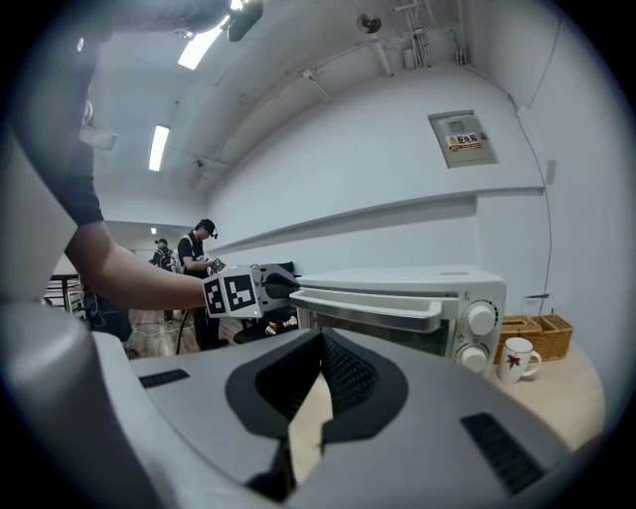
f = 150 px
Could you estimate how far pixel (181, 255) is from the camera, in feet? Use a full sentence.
Pixel (181, 255) is at a depth of 4.2 ft.
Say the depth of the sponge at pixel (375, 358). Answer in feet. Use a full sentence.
This image doesn't seem to have a sponge in it.
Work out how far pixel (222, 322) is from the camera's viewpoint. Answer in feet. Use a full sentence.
Along the camera's viewing axis, pixel (222, 322) is 7.9 ft out.
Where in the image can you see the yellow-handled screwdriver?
No yellow-handled screwdriver in view, so I can't say.
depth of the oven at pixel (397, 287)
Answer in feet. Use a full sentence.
The distance between the camera and the oven at pixel (397, 287) comes out to 0.7 ft.
